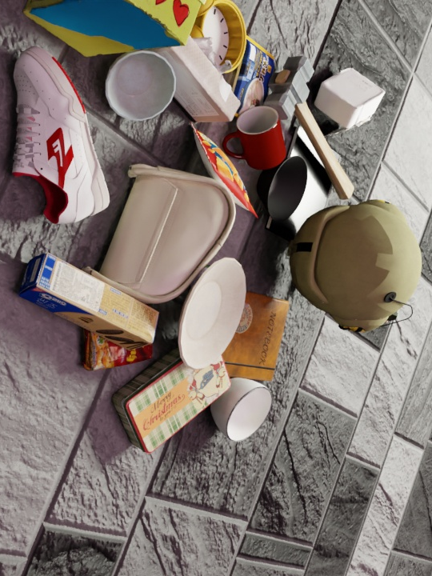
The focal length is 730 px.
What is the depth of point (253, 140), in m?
1.23
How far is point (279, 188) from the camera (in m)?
1.31
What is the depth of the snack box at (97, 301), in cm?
106.1
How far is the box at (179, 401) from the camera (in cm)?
123.5
